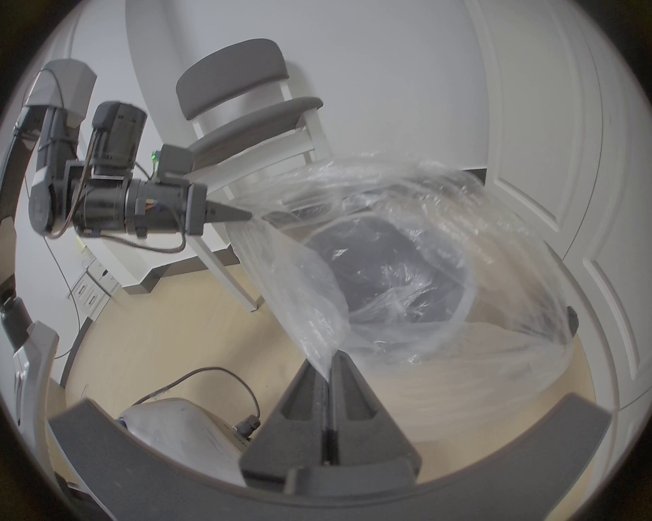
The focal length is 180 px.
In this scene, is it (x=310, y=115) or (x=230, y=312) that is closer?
(x=310, y=115)

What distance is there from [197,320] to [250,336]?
0.995 feet

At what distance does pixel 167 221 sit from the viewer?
136 mm

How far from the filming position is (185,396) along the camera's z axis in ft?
1.124

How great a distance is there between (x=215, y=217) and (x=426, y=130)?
821 millimetres

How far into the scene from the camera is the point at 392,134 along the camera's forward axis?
59.4 centimetres

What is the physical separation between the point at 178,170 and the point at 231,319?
1.644 ft

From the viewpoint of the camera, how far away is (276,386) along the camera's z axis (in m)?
0.334

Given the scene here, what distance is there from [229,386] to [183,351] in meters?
0.275

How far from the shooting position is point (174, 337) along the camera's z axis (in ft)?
1.738

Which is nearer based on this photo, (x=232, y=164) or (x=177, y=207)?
(x=177, y=207)

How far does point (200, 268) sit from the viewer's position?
80.7 cm

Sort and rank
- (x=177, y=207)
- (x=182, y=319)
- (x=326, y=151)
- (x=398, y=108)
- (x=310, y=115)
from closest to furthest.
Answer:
(x=177, y=207) → (x=310, y=115) → (x=326, y=151) → (x=398, y=108) → (x=182, y=319)

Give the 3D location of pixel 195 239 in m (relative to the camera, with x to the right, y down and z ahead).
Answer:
(-0.293, -0.048, 0.339)

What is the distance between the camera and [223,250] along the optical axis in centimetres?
69.9

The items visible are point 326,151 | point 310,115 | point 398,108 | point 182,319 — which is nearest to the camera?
point 310,115

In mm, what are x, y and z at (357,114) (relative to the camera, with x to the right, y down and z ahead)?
(123, -567, 557)

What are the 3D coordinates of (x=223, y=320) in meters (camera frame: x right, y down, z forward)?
(-0.346, 0.199, 0.527)

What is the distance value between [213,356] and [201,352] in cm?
6.8

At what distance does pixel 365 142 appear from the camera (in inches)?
24.77

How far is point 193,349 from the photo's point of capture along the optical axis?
1.527 feet

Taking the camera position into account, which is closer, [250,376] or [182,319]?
[250,376]

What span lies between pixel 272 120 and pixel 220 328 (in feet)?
1.913
